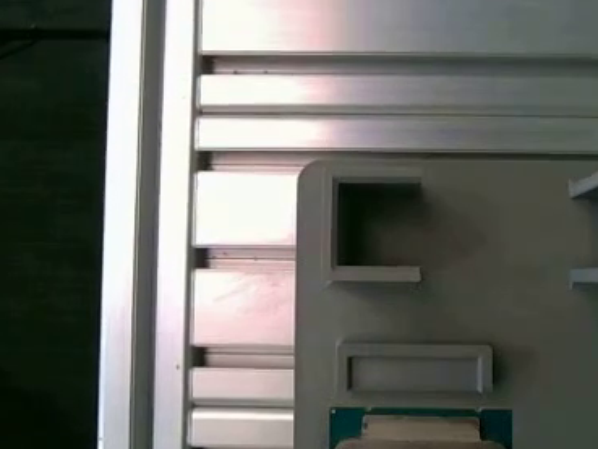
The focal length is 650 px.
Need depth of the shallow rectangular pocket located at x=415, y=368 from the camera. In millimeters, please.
237 mm.
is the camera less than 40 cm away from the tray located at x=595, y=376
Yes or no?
Yes.
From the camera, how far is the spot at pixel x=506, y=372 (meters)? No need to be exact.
0.24 m.
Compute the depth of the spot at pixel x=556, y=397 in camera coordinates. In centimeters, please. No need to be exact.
24 cm.
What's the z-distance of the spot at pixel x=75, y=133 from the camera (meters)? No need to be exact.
1.19 m.
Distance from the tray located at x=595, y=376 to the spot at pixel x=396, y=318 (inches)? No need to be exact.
3 in.
